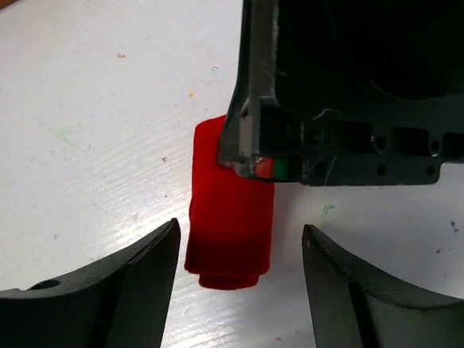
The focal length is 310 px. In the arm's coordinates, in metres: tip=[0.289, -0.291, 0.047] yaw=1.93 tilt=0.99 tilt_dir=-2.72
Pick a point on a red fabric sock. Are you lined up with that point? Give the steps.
Red fabric sock: at (231, 209)
Where the gripper would land if lowered vertically: (241, 230)
Offset right in the image ≈ -0.005 m
Offset up in the image ≈ 0.010 m
Image right, in the arm's axes = (cos(yaw), sin(yaw)) = (cos(1.93), sin(1.93)) = (-0.352, 0.936)
Image up, in the arm's axes = (-sin(yaw), cos(yaw)) = (-0.936, -0.352)
Move = offset right × image right + offset up × image up = -0.005 × (-0.352, 0.936) + 0.010 × (-0.936, -0.352) = (-0.008, -0.008) m
New position = tip + move = (0.289, -0.291) + (-0.008, -0.008) = (0.281, -0.299) m
Distance to move = √((-0.008)² + (-0.008)²) = 0.011 m
Lined up (within 0.02 m)? 0.011 < 0.02, so yes
